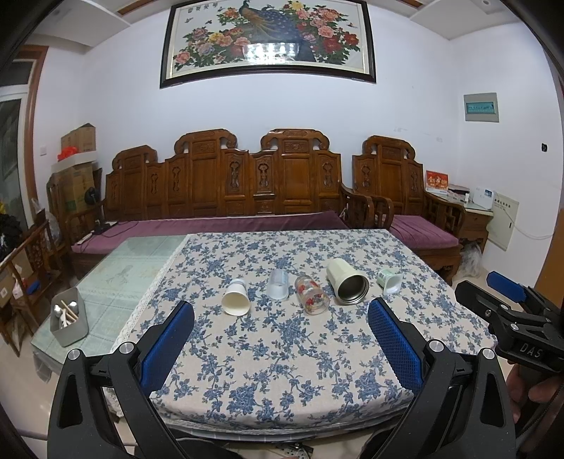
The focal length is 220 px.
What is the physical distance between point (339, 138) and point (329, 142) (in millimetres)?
91

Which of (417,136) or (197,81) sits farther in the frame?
(417,136)

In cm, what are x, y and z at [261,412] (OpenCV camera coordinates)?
(-3.4, 28.8, 27.8)

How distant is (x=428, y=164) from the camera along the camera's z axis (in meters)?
1.571

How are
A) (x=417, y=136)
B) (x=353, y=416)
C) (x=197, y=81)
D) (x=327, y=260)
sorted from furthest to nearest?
(x=417, y=136) > (x=197, y=81) > (x=327, y=260) > (x=353, y=416)

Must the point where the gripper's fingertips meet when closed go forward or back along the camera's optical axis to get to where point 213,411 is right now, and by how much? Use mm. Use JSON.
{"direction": "forward", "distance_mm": 140}

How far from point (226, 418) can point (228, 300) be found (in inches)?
10.94

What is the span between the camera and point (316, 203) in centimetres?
162.3

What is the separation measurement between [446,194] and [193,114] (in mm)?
2314

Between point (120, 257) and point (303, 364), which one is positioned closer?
point (303, 364)

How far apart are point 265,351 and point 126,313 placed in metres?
0.408

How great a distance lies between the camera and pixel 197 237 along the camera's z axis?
0.947 meters

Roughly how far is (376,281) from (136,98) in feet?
7.294

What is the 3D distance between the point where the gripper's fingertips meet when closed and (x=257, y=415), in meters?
0.297

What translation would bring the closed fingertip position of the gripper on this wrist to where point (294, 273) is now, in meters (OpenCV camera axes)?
(0.041, 0.071, 0.553)

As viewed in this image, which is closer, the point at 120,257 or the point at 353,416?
the point at 353,416

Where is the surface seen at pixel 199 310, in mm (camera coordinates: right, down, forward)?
(-213, 183, 513)

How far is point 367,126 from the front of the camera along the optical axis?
59.42 inches

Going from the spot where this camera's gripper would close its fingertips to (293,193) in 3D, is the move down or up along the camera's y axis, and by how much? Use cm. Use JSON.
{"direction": "up", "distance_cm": 38.7}

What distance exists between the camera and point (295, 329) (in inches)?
18.41

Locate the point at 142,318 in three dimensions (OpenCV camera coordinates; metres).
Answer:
(-0.368, 0.206, 0.460)

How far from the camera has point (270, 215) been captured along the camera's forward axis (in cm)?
156.5

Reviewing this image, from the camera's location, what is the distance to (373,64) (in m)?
1.268

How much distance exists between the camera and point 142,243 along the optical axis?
893 millimetres

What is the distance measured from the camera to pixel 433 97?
1.360m

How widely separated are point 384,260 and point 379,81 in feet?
5.331

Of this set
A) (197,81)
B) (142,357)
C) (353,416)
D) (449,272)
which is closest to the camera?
(142,357)
